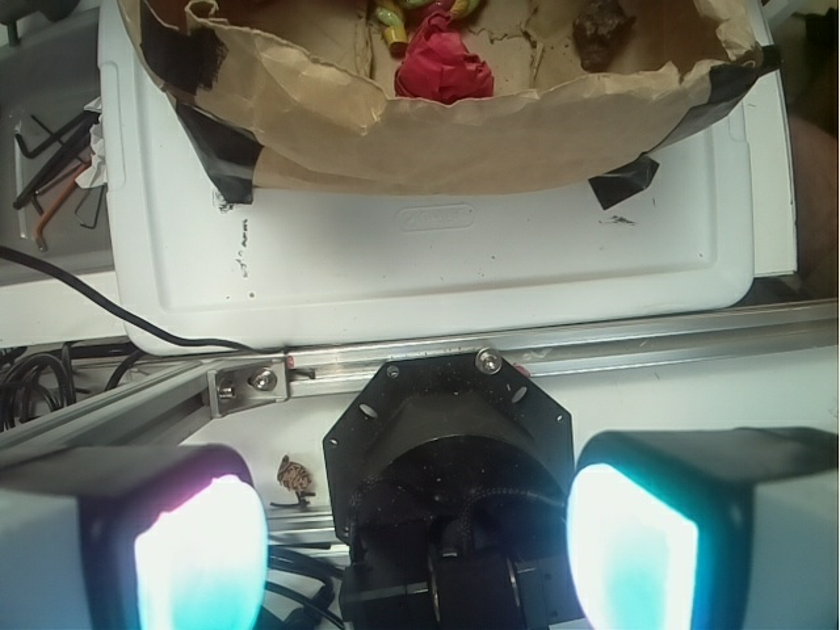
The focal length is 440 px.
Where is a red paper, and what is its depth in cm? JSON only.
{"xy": [444, 66], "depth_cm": 22.7}
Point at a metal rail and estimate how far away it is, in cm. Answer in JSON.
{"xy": [658, 341], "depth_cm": 27.5}
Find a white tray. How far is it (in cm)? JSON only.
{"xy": [460, 263], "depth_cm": 28.2}
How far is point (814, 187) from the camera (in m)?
0.263
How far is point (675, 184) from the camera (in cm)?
26.8
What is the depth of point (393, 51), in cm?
26.2
